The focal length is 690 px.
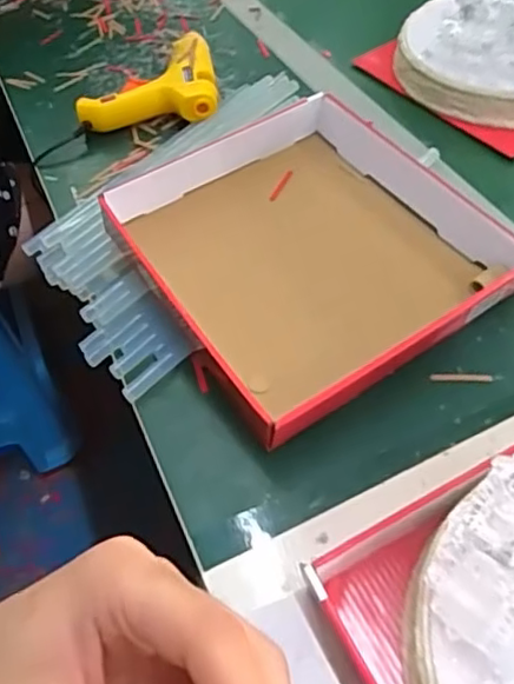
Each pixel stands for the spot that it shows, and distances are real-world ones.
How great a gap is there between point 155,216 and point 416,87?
0.316m

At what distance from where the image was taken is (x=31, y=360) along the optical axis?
44.61 inches

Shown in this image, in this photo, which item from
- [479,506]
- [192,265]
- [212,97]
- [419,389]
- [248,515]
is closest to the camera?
[479,506]

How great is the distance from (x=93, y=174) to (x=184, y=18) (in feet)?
1.011

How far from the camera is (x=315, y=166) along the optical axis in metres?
0.604

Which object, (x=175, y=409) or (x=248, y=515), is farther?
(x=175, y=409)

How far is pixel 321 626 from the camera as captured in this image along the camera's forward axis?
1.333 ft

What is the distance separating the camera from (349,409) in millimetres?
491

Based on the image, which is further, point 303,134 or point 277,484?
point 303,134

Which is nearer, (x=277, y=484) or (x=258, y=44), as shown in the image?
(x=277, y=484)

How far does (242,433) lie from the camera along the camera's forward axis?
0.478 m

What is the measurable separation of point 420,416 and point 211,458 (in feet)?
0.461

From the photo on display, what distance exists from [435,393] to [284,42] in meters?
0.476

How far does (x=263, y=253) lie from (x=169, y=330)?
10.8 cm

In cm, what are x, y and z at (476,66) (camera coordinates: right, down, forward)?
(20.7, -26.1, 64.1)

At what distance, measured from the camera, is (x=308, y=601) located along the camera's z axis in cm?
41.3

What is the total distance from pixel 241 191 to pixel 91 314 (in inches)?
6.73

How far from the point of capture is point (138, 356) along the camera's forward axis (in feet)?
1.673

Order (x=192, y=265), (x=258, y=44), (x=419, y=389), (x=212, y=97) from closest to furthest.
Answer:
(x=419, y=389)
(x=192, y=265)
(x=212, y=97)
(x=258, y=44)

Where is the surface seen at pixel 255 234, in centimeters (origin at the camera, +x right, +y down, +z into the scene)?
(-0.2, -9.1, 57.4)

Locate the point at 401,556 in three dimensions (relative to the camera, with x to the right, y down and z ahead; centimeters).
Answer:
(8.0, 11.9, 41.9)

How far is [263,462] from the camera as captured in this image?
0.466m

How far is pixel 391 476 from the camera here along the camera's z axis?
0.456 metres
